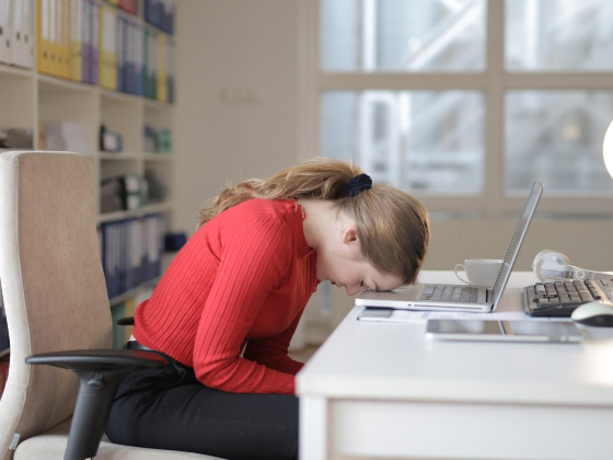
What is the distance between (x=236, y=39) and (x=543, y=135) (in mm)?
1684

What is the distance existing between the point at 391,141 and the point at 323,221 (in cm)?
300

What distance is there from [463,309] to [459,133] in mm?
3062

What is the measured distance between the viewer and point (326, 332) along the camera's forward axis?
443 centimetres

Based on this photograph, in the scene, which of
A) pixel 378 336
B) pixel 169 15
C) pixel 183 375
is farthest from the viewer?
pixel 169 15

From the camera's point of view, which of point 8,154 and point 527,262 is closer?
point 8,154

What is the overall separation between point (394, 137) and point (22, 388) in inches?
132

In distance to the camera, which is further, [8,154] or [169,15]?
[169,15]

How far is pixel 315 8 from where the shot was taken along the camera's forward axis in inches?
170

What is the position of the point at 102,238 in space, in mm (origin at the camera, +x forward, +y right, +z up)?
(3272, -824, -33)

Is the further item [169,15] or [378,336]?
[169,15]

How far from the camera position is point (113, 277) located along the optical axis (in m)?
3.36

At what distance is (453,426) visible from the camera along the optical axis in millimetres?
904

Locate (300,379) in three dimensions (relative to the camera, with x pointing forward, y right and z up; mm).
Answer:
(898, -7, -165)

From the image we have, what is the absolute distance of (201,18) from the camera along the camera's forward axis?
13.9 ft

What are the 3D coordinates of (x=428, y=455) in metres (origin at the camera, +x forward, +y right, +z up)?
(0.91, 0.14, -0.25)

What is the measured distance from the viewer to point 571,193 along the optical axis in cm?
428

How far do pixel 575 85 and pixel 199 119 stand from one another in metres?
1.96

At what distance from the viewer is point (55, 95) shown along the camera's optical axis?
10.7 ft

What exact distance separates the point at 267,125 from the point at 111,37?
1.08 metres

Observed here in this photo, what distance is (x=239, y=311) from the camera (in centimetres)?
123

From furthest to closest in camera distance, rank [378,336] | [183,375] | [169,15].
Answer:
1. [169,15]
2. [183,375]
3. [378,336]

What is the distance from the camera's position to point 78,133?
3.12 meters
